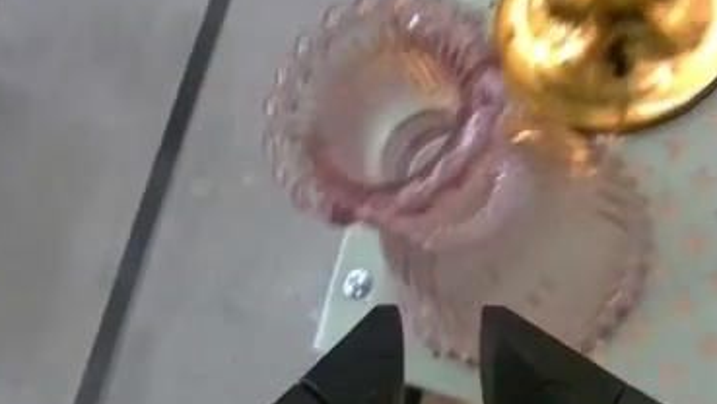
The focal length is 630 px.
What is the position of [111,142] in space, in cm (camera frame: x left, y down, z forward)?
(69.1, -16.5, 179.6)

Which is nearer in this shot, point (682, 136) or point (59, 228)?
point (682, 136)

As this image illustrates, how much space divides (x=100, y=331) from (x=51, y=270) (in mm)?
277

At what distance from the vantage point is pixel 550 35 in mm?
165

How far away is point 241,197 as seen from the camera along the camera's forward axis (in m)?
1.523

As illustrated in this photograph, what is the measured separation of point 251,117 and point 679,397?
1.495m

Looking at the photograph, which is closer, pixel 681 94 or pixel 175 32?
pixel 681 94

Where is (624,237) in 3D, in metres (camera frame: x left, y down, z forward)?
(-0.065, 0.009, 0.149)

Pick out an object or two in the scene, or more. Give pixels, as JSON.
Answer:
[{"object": "ribbed pink glass holder", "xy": [457, 197]}]

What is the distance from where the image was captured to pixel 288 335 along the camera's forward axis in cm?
137.4

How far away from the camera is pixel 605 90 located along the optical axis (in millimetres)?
158

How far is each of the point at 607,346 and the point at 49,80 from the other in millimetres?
2169

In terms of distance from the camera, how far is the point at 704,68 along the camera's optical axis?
0.151 m

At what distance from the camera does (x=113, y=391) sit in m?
1.561

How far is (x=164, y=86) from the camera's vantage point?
5.747 feet

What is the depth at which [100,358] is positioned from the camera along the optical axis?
1.608 m

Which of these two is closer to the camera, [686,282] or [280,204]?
[686,282]

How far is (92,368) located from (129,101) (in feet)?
2.402
